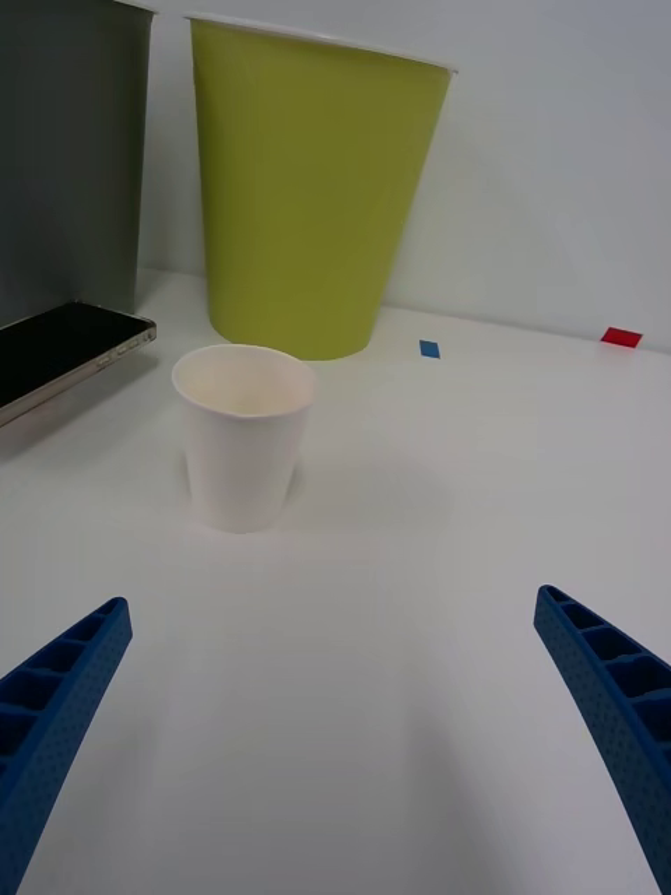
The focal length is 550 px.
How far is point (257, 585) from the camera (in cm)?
27.2
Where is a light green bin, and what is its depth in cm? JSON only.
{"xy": [308, 178], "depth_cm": 38.4}
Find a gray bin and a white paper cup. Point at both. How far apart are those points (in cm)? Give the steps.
Gray bin: pixel (73, 98), depth ≈ 34.7 cm
White paper cup: pixel (243, 424), depth ≈ 24.7 cm
Offset across the image ≈ 24.7 cm
Depth offset = 34.7 - 24.7 = 10.0 cm
Straight-line distance = sqrt(offset across the image^2 + depth offset^2) = sqrt(24.7^2 + 10.0^2) = 26.6 cm
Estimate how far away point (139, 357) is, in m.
0.44
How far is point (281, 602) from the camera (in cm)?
26.6
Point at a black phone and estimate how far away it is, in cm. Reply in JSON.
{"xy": [34, 361], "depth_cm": 33.7}
